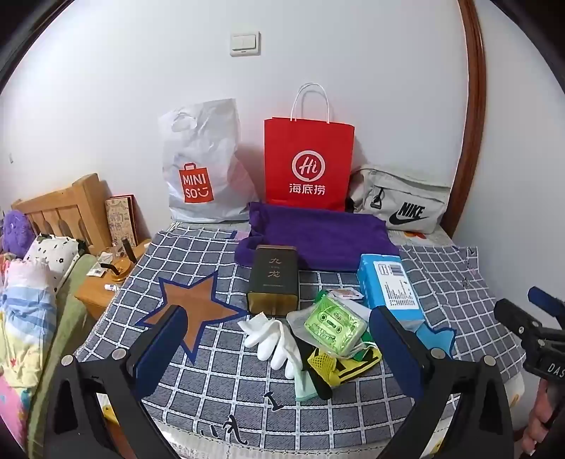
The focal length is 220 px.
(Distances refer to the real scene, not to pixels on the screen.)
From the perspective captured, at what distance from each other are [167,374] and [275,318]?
19.9 centimetres

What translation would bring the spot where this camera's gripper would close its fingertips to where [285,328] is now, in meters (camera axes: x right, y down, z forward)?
(0.009, 0.080, 0.152)

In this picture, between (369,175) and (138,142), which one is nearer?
(369,175)

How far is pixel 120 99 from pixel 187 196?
1.736ft

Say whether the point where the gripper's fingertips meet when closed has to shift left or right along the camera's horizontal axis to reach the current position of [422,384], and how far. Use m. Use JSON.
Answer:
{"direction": "right", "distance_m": 0.052}

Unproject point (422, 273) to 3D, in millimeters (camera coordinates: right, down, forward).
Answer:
(337, 65, 428)

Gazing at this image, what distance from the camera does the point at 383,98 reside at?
49.7 cm

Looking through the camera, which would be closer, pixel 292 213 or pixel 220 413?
pixel 220 413

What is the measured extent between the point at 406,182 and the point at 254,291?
52.2 cm

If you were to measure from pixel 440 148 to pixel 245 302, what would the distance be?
800 mm

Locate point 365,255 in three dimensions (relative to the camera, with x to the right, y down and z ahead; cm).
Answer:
(16.9, 2.0, 40.3)

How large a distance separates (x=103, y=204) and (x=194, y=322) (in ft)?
2.55

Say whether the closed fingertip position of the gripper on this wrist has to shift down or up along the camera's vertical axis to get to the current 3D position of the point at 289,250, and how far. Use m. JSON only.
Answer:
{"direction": "up", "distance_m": 0.026}

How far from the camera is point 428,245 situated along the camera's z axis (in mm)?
540

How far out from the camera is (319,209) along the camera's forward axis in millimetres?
592

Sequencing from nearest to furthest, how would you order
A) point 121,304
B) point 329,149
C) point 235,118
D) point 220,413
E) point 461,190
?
point 220,413
point 121,304
point 235,118
point 329,149
point 461,190

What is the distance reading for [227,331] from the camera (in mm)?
325

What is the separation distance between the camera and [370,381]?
0.831 feet

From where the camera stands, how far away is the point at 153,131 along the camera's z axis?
22.80 inches

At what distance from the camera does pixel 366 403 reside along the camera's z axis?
226 millimetres

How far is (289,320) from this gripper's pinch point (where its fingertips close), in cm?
19.0

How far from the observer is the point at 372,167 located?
1.764ft

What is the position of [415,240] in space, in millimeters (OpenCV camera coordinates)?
(409, -15, 558)

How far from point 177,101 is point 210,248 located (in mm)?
496

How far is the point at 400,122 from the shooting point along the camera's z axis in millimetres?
535

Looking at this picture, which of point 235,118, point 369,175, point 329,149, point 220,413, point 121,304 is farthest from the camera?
point 369,175

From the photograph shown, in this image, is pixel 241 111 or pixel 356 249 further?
pixel 241 111
